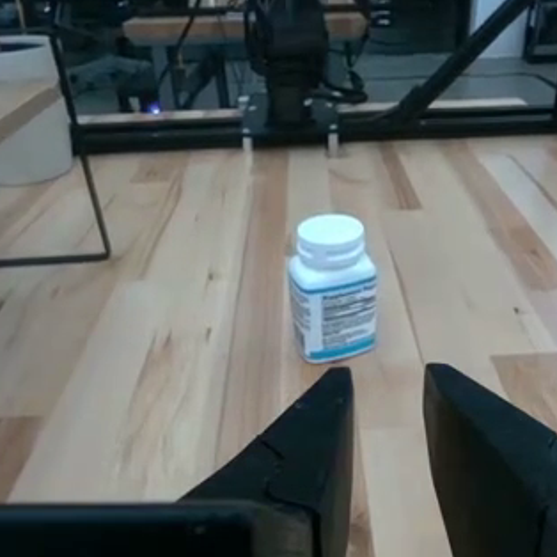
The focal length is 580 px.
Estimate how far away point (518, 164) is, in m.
0.660
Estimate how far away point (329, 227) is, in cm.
33.7
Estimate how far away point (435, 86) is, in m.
0.730
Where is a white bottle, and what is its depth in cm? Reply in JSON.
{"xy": [330, 265], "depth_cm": 33.1}
